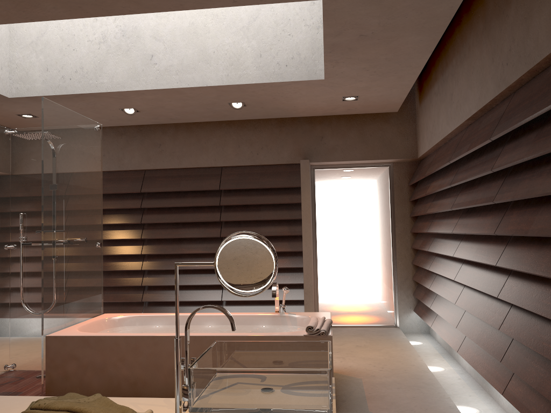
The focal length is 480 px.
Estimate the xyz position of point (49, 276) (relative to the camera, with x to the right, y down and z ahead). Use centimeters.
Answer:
(-163, 51, 344)

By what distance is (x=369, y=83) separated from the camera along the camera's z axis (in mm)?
4296

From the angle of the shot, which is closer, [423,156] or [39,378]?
[39,378]

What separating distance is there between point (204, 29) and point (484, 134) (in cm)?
258

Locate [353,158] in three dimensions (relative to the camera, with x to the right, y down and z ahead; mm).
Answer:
(926, -563, 5643)

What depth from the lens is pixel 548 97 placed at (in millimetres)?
2185

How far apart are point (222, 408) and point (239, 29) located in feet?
11.9

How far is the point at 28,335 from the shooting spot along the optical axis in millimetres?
4293

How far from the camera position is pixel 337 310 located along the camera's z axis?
5858mm

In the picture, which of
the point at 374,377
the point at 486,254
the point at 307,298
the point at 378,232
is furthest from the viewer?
the point at 378,232

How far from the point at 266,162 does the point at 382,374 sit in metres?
2.83

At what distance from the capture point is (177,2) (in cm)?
270

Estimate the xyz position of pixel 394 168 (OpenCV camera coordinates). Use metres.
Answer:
(1.46, -0.46, 5.83)

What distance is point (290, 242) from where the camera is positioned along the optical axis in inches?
222

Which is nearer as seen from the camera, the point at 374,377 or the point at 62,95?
the point at 374,377

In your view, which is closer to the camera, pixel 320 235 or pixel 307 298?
pixel 307 298

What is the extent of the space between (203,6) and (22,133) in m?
2.16

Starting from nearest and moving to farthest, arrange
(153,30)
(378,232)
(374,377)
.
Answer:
1. (374,377)
2. (153,30)
3. (378,232)

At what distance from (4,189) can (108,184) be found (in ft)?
5.52

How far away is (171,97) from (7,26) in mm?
1649

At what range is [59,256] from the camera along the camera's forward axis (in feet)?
11.8

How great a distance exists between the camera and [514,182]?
2666mm

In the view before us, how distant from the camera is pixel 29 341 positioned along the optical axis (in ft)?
14.1
